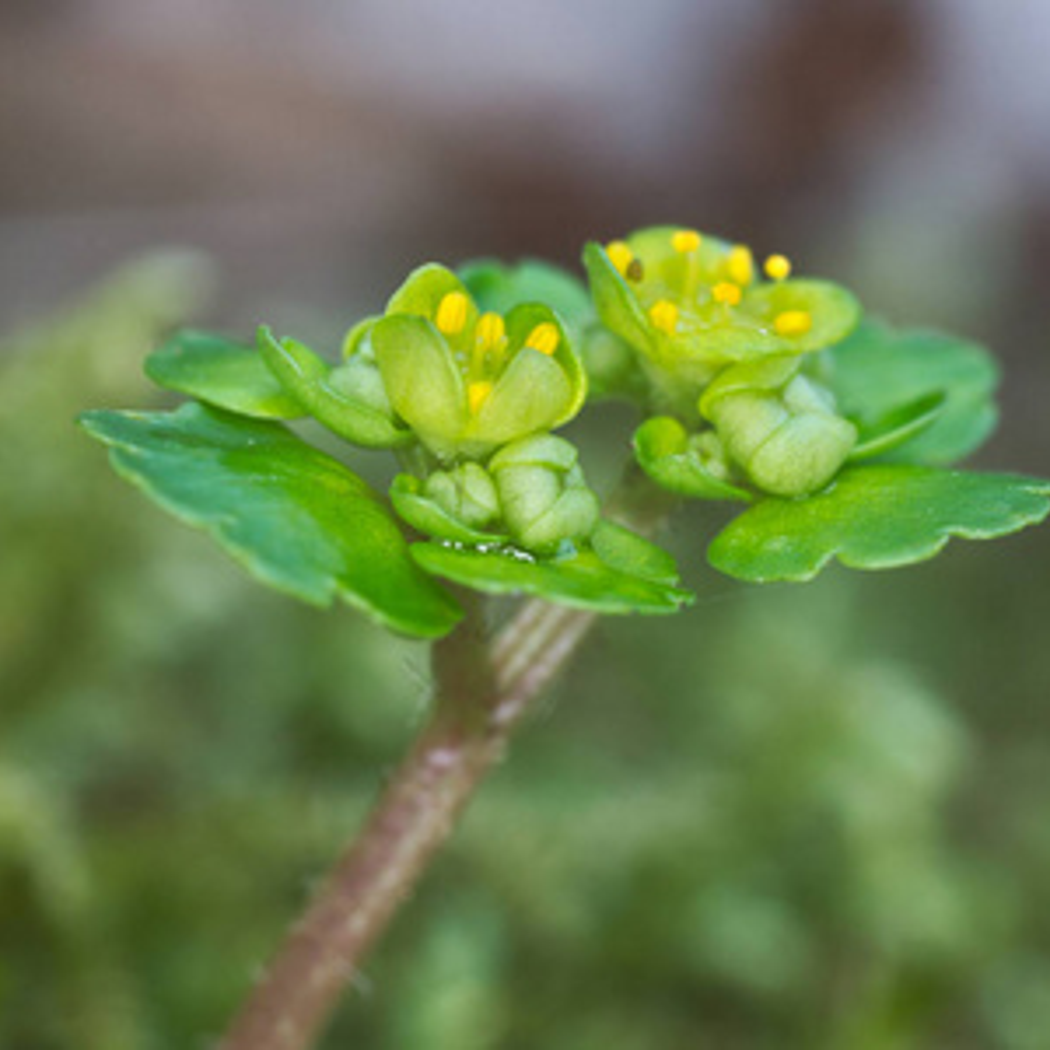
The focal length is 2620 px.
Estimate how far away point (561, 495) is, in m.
0.053
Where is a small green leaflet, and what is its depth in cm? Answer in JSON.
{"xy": [278, 509], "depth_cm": 5.1}
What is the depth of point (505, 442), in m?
0.054
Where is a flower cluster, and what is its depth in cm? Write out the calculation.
Position in the image: (540, 383)
Edge pixels: (309, 411), (855, 320)
Size in pixels = sqrt((855 - 309)**2 + (411 - 320)**2) = 554 px
Real size ~ 1.2 cm
Depth = focal length * real size / size in pixels = 2620 * 1.2 / 554 = 5.7 cm
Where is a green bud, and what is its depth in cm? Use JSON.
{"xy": [782, 435], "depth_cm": 5.5}
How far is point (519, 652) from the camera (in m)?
0.057
